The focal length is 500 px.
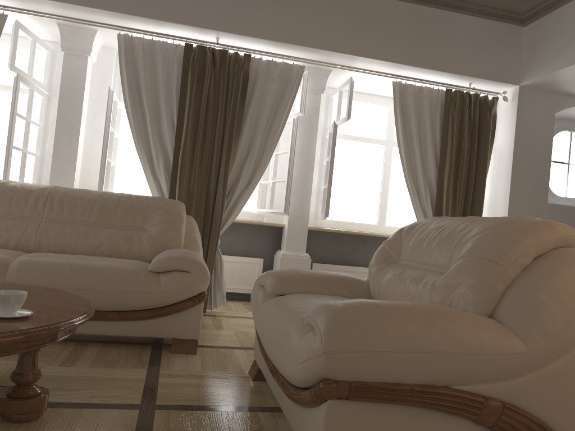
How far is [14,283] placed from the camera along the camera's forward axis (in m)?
2.25

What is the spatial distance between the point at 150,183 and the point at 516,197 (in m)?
3.29

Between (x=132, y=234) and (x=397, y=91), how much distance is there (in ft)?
8.89

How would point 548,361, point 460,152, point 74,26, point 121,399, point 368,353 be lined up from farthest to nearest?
1. point 460,152
2. point 74,26
3. point 121,399
4. point 548,361
5. point 368,353

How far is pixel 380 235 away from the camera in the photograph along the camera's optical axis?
16.5ft

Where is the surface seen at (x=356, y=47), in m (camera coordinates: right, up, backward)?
(0.59, 1.44, -4.29)

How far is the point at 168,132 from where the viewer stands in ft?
13.5

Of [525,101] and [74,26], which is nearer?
[74,26]

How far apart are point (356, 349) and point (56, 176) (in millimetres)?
3681

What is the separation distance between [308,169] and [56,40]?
105 inches

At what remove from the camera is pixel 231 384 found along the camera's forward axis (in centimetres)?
237

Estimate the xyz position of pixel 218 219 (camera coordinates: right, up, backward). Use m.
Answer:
(-0.57, -0.03, -4.09)

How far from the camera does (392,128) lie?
17.9 feet

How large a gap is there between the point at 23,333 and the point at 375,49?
147 inches

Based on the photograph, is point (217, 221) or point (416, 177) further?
point (416, 177)

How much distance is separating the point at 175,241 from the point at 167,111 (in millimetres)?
1313

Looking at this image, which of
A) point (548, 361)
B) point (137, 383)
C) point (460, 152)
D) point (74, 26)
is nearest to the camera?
point (548, 361)

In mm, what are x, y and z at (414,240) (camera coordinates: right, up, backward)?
(580, -114, -2270)

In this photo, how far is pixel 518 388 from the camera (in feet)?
4.96

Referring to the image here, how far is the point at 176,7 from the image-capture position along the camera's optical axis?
3968mm

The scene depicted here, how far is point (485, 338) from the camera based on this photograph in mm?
1493

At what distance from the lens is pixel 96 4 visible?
3.84 metres

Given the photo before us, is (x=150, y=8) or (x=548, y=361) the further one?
(x=150, y=8)
